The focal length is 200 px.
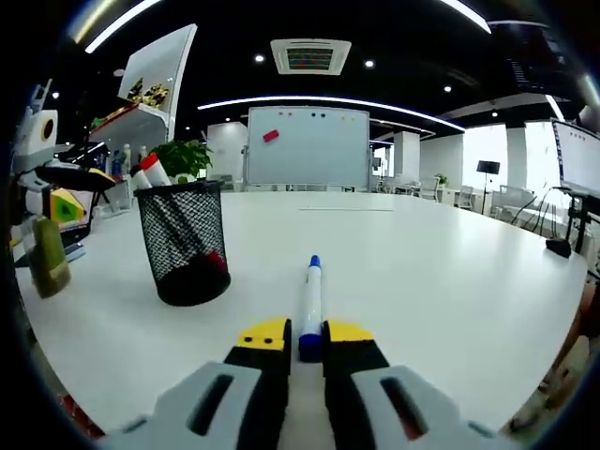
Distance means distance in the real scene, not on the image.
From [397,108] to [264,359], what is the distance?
16.319ft

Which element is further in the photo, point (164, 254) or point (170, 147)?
point (170, 147)

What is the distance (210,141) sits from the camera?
15.126ft

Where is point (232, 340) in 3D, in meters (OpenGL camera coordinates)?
(-0.050, -0.076, -0.106)

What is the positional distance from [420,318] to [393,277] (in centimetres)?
6.7

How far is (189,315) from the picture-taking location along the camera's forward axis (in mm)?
123

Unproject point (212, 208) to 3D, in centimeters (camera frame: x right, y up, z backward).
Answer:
(-7.6, 1.3, -14.2)

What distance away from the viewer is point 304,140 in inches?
51.17

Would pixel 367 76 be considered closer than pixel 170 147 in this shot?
No

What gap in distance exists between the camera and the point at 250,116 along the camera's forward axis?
48.39 inches

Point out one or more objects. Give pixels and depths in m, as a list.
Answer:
- blue-capped marker (310,295): 0.141 m
- whiteboard (307,148): 1.318 m
- pen holder (187,246): 0.129 m

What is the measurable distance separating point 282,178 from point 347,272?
1.242 m

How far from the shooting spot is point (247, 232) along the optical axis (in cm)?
34.4

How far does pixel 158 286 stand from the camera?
12.8 centimetres

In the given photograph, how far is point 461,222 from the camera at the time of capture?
1.401 ft

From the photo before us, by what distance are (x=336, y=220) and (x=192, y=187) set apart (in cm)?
34.5

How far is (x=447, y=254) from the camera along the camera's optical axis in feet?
0.779

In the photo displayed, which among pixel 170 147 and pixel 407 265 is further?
pixel 170 147
